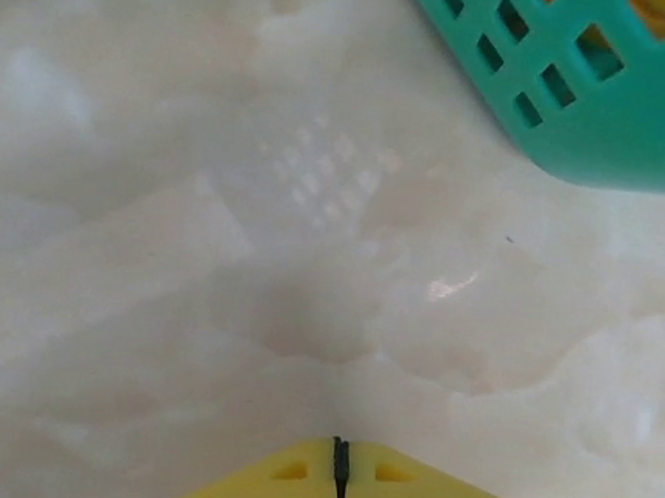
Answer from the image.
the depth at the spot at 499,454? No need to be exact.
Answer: 11 centimetres
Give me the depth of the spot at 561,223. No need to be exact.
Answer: 11 centimetres
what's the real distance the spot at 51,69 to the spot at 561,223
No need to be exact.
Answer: 9 centimetres
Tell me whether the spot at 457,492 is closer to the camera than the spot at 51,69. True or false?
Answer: True
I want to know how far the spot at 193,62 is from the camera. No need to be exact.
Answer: 11 centimetres
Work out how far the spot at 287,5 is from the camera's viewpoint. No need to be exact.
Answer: 11 centimetres
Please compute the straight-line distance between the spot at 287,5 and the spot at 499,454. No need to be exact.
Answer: 9 centimetres
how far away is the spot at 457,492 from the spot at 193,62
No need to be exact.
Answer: 8 centimetres
